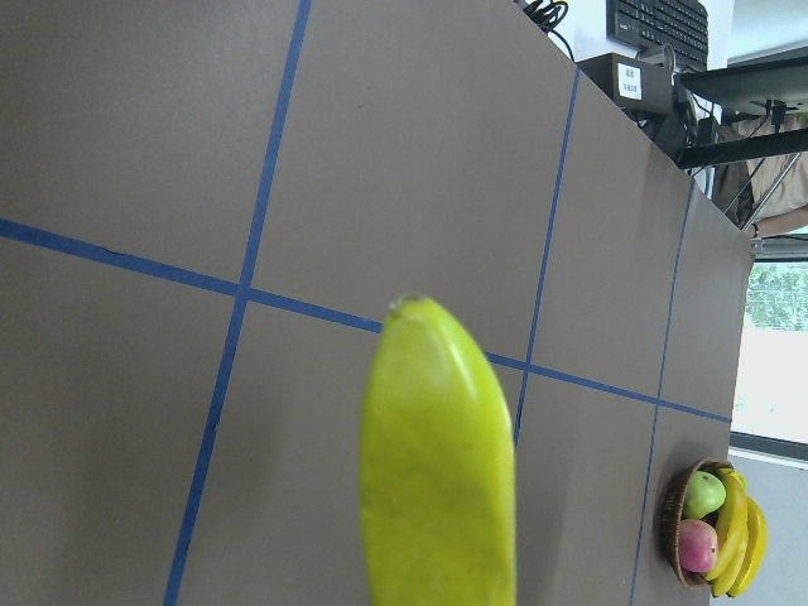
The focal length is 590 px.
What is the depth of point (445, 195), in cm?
60.1
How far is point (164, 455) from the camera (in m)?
0.41
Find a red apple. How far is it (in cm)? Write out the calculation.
Position in the image: (697, 535)
Edges: (698, 520), (698, 572)
Apparent span = 572 - 520 = 52 px
Real span ~ 8.3 cm
Depth = focal length * real span / apparent span = 590 * 8.3 / 52 = 94.2 cm
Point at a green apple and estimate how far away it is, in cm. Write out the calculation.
Position in the image: (705, 495)
Edges: (705, 472), (705, 515)
Apparent span = 515 - 472 = 43 px
Real span ~ 7.2 cm
Depth = focal length * real span / apparent span = 590 * 7.2 / 43 = 98.8 cm
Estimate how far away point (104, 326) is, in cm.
38.2
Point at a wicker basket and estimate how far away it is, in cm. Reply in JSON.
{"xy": [674, 498], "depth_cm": 100.5}
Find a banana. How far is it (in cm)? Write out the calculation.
Position in the image: (436, 457)
Edges: (361, 450), (513, 450)
Apparent span = 513 - 361 = 152 px
Real span ~ 3.4 cm
Depth = focal length * real span / apparent span = 590 * 3.4 / 152 = 13.2 cm
